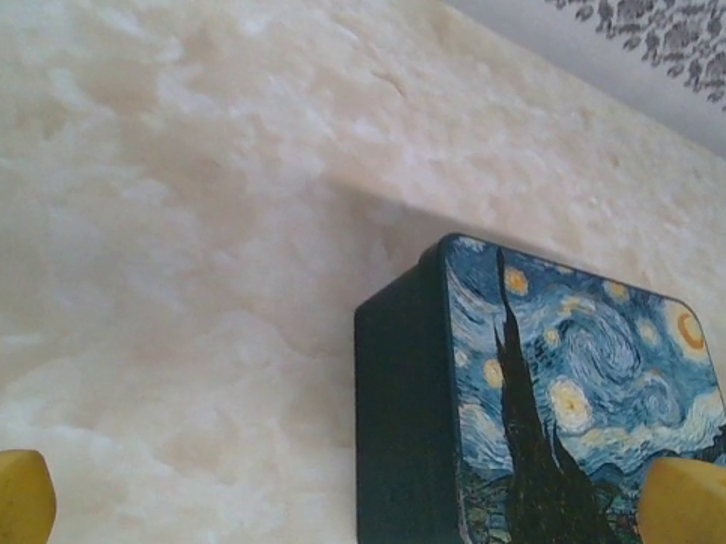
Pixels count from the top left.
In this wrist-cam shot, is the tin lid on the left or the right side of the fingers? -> right
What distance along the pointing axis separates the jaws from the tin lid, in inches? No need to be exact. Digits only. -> 5
